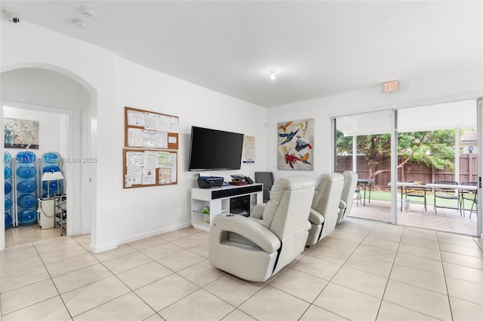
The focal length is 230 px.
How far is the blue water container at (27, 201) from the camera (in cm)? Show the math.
Endpoints: (17, 201), (37, 201)
Actual size: about 39.2 cm
Apparent size = 37 - 17 = 20 px
Depth = focal length * actual size / apparent size = 230 * 39.2 / 20 = 450.8 cm
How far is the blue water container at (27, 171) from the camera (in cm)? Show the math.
Endpoints: (16, 172), (36, 172)
Actual size: about 38.4 cm
Apparent size = 36 - 16 = 20 px
Depth = focal length * actual size / apparent size = 230 * 38.4 / 20 = 441.6 cm
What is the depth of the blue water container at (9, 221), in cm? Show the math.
Endpoints: (6, 212), (6, 228)
Actual size: about 29.9 cm
Apparent size = 228 - 212 = 16 px
Depth = focal length * actual size / apparent size = 230 * 29.9 / 16 = 429.8 cm
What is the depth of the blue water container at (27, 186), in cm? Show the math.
Endpoints: (16, 186), (36, 186)
Actual size: about 38.5 cm
Apparent size = 36 - 16 = 20 px
Depth = focal length * actual size / apparent size = 230 * 38.5 / 20 = 442.8 cm
